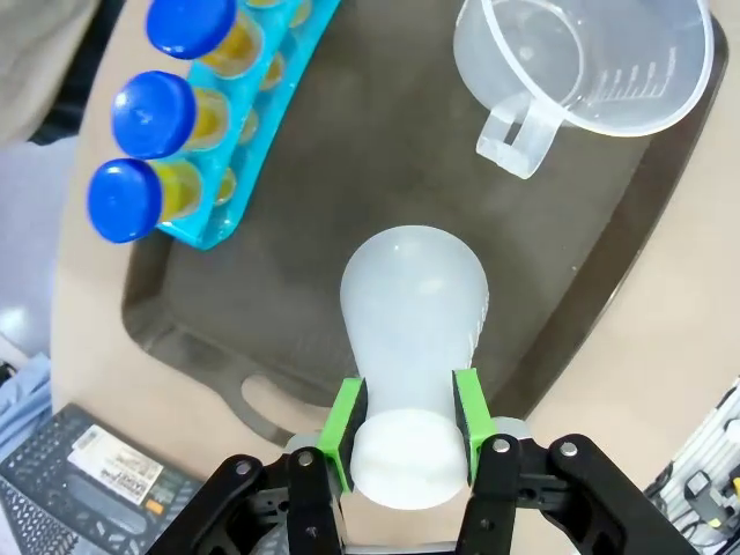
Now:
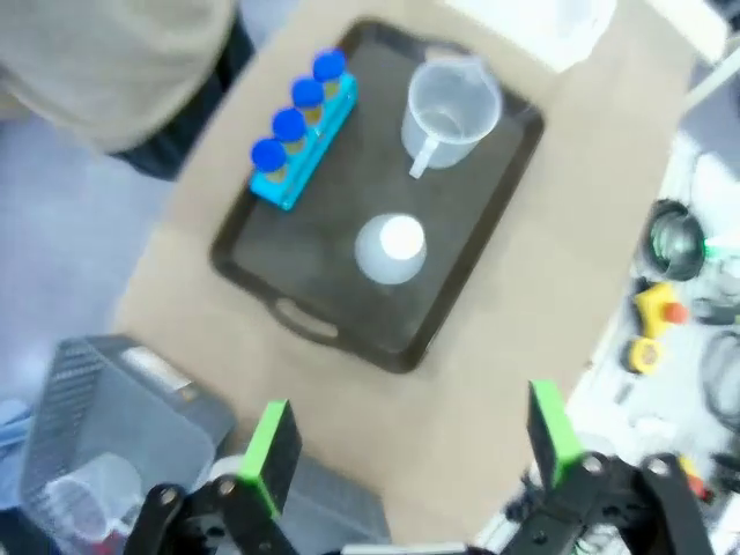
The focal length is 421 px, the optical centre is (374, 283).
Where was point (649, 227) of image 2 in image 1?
out of view
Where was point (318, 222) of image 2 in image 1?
[295, 248]
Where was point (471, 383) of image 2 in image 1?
hidden
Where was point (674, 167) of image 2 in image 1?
out of view
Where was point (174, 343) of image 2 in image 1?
[129, 420]
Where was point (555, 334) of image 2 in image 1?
[685, 390]
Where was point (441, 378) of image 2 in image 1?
hidden
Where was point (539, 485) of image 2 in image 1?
hidden
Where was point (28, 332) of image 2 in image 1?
[41, 279]
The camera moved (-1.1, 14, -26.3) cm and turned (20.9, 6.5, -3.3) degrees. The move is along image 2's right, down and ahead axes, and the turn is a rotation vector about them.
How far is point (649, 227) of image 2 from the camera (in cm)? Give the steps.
In image 1: out of view, so can't triangulate
Depth by eye ≈ 64.8 cm
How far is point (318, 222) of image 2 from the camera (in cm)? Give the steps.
In image 1: (295, 248)
Lens distortion: small
With the camera's turn undone = (295, 248) rotated by (-20.9, -6.5, 3.3) degrees = (238, 400)
Disparity in y = 400 - 222 = 178 px
Pixels from centre = 400 - 283 = 117 px
Depth = (focal length * move down - pixels from centre * move ahead) / disparity = (421 * 14 - 117 * (-26.3)) / 178 = (5894 - (-3077.1)) / 178 = 8971.1 / 178 = 50.4 cm
